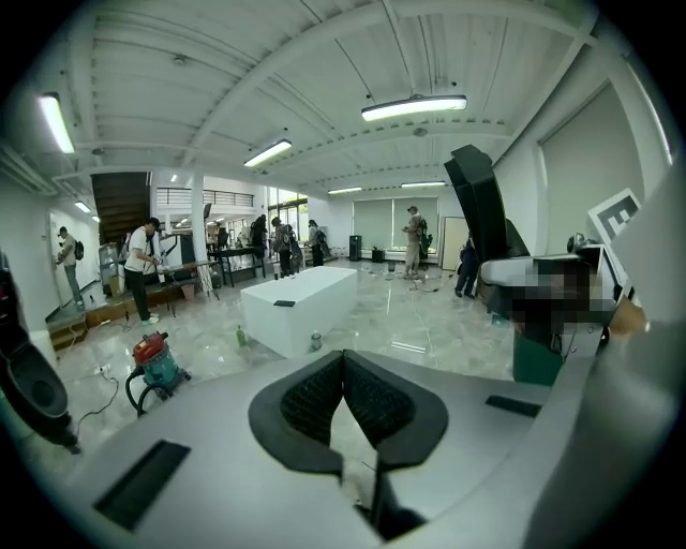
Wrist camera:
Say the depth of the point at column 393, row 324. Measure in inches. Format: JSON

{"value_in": 79.8}

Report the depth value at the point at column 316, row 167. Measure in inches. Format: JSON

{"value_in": 152.2}

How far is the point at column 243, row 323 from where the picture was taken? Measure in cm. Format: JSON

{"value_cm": 203.2}

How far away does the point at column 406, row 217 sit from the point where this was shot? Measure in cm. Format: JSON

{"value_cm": 541.3}

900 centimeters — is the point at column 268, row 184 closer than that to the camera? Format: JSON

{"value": true}

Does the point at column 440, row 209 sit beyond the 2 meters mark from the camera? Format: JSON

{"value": true}

